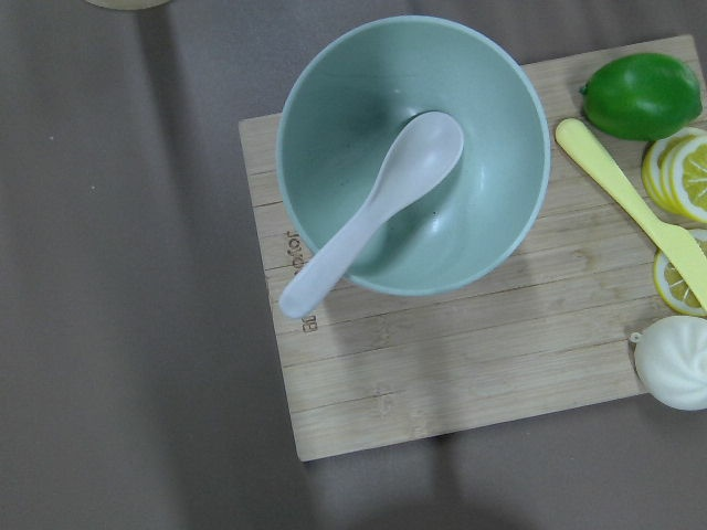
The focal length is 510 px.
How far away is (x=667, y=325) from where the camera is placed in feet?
1.072

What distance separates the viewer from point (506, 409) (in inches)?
13.57

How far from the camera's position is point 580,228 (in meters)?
0.353

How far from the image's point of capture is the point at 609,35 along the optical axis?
1.215ft

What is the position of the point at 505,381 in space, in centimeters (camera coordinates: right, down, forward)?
(10.2, 8.0, 34.6)

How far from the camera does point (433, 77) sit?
27.9 centimetres

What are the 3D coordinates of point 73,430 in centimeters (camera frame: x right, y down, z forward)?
(-19.6, 11.6, 35.5)

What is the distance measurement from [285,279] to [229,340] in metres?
0.059

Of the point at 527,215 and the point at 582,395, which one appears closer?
the point at 527,215

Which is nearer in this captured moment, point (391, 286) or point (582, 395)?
point (391, 286)

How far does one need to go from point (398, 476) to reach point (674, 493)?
7.39 inches

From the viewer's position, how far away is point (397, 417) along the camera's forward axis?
345 mm

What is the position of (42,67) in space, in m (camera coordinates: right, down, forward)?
(-0.231, -0.145, 0.376)

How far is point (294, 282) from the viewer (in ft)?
0.787

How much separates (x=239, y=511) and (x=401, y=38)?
315 mm

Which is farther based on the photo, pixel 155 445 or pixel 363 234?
pixel 155 445

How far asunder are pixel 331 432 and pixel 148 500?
136 millimetres

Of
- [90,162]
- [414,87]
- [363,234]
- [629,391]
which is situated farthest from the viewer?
[90,162]

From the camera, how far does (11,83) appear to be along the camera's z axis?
375mm

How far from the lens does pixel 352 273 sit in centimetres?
25.8

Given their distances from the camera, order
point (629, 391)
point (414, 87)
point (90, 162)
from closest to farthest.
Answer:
point (414, 87) → point (629, 391) → point (90, 162)

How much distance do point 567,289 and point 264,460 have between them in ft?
0.784

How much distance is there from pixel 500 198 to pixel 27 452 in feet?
1.179
